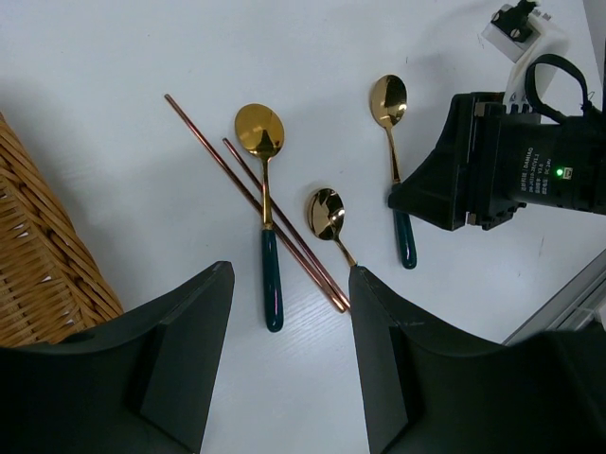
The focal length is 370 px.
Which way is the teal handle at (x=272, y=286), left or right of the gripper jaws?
Left!
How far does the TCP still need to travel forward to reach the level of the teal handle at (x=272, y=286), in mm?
Still 72 mm.
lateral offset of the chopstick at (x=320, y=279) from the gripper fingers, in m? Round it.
0.02 m right.
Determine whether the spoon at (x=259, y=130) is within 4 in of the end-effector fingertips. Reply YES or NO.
NO.
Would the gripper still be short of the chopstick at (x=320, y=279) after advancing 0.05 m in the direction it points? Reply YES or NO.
YES.
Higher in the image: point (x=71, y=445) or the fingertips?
In the image, the fingertips appear higher than point (x=71, y=445).
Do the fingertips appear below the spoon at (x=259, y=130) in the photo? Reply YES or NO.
YES.
